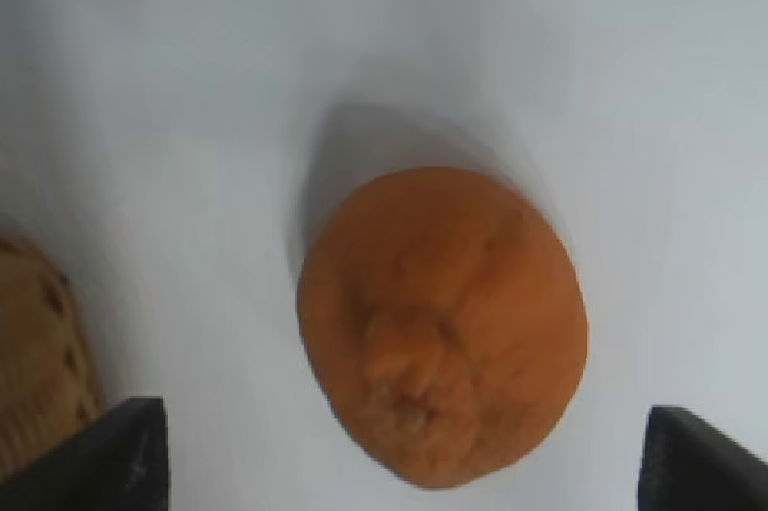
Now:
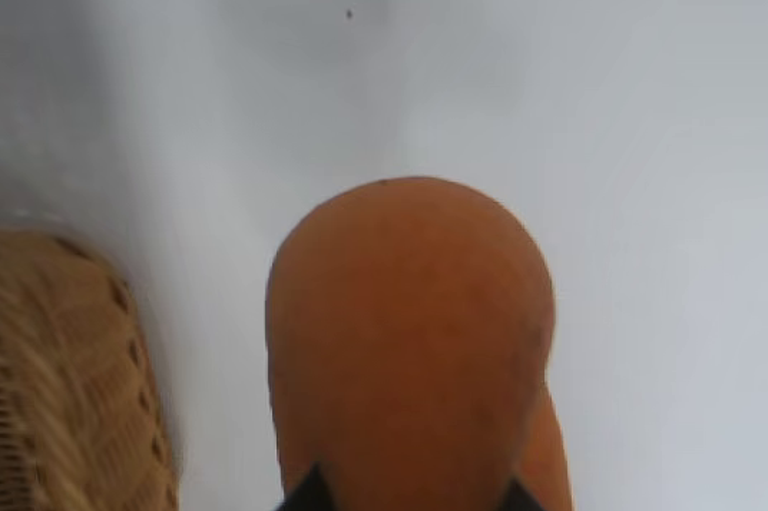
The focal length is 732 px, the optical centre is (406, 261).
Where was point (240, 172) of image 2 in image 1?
[187, 153]
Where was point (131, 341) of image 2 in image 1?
[67, 347]
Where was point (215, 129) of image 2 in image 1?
[156, 102]
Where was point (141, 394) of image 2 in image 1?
[79, 406]
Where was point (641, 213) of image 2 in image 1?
[662, 211]
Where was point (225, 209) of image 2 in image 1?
[173, 196]
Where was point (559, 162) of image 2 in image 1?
[566, 148]
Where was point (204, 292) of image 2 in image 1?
[153, 289]
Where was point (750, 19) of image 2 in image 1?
out of view
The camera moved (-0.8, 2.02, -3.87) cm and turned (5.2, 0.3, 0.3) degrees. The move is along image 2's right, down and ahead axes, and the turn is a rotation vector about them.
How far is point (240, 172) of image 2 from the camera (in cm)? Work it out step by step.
In image 1: (187, 153)
Lens distortion: small
With the camera's turn undone = (187, 153) rotated by (-5.2, -0.3, -0.3) degrees = (184, 221)
Disparity in x = 184 - 240 = -56 px
Pixels from centre = 184 - 406 = -222 px
Depth = (focal length * move right - pixels from centre * move ahead) / disparity = (732 * (-0.8) - (-222) * (-3.87)) / (-56) = (-585.6 - 859.14) / (-56) = -1444.74 / (-56) = 25.8 cm
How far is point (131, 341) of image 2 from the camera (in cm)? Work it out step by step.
In image 1: (67, 347)
Lens distortion: small
With the camera's turn undone = (67, 347) rotated by (-5.2, -0.3, -0.3) degrees = (58, 417)
Disparity in y = 417 - 341 = 76 px
Pixels from centre = 417 - 261 = 156 px
Depth = (focal length * move down - pixels from centre * move ahead) / disparity = (732 * 2.02 - 156 * (-3.87)) / 76 = (1478.64 - (-603.72)) / 76 = 2082.36 / 76 = 27.4 cm
